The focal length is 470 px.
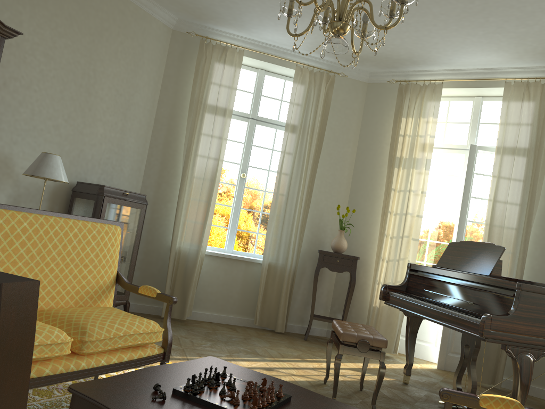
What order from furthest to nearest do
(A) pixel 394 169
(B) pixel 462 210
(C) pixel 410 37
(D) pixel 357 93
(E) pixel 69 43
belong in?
(D) pixel 357 93, (A) pixel 394 169, (B) pixel 462 210, (C) pixel 410 37, (E) pixel 69 43

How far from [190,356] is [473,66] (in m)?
4.58

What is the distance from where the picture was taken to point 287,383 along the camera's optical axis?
88.4 inches

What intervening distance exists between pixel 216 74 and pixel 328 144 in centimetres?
172

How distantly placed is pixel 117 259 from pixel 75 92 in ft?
8.17

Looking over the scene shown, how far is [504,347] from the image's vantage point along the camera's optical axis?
3.25m

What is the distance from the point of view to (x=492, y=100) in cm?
595

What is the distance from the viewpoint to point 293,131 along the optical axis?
19.8ft

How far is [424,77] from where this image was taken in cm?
607

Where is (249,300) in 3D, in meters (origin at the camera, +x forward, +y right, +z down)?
(6.02, -0.29, 1.22)

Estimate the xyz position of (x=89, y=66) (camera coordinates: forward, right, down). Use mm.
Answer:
(4933, -1916, -1438)

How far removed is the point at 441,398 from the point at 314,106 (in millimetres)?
4748

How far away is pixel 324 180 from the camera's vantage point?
20.7 feet

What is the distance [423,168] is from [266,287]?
2.46 metres

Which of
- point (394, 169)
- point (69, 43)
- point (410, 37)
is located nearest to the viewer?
point (69, 43)

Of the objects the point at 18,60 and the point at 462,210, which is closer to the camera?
the point at 18,60

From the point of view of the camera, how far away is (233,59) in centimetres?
585

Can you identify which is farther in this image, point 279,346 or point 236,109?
point 236,109

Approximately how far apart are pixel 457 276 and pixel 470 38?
264 centimetres

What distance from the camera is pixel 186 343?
4.64 meters

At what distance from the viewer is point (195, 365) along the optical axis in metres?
2.28

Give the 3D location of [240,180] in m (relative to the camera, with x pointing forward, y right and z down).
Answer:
(6.32, -0.43, -0.32)
